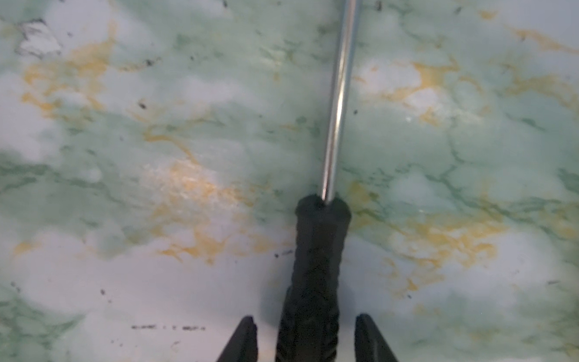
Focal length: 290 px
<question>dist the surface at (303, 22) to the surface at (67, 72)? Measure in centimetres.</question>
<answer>6.8 centimetres</answer>
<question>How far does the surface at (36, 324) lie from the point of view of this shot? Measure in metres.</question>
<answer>0.115 metres</answer>
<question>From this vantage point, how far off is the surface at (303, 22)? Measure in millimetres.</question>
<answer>75 millimetres</answer>
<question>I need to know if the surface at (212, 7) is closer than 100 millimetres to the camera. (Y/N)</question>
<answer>Y</answer>
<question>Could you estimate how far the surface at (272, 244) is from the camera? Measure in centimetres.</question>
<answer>9.7 centimetres</answer>
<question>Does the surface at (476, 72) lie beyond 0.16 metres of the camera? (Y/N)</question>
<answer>N</answer>
